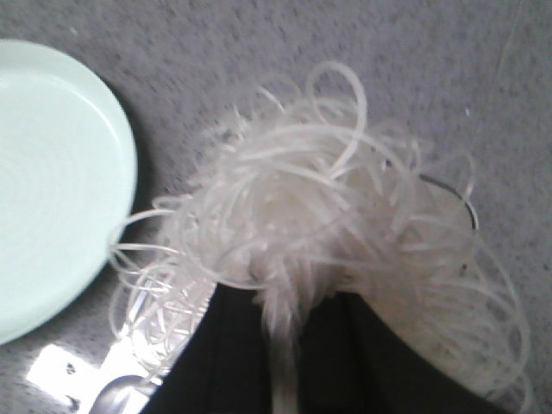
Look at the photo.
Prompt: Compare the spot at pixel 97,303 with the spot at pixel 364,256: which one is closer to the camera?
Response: The spot at pixel 364,256

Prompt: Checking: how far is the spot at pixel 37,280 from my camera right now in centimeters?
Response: 23.2 centimeters

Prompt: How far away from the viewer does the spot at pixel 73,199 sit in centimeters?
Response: 25.0 centimeters

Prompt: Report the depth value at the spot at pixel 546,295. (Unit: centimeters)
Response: 24.1 centimeters

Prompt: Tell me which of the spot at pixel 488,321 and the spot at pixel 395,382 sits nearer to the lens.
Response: The spot at pixel 395,382

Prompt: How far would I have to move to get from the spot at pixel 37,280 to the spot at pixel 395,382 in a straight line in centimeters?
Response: 21.9 centimeters

